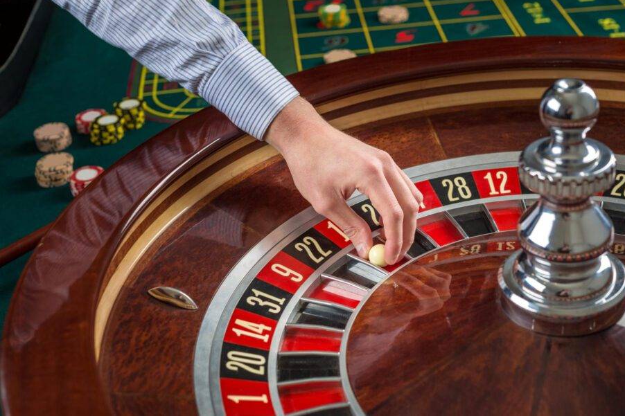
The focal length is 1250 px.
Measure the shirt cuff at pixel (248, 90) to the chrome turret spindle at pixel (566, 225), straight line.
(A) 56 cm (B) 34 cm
(B)
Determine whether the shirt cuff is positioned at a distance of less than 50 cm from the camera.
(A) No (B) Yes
(A)
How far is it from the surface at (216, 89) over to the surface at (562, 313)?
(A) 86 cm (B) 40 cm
(B)
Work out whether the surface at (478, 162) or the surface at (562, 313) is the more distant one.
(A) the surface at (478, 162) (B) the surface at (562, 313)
(A)
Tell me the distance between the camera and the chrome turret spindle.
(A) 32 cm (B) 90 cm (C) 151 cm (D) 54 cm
(B)
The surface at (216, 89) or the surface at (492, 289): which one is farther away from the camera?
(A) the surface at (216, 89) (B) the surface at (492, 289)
(A)
